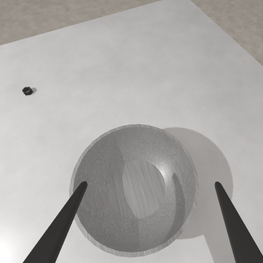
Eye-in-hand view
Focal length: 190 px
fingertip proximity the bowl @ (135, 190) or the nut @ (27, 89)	the bowl
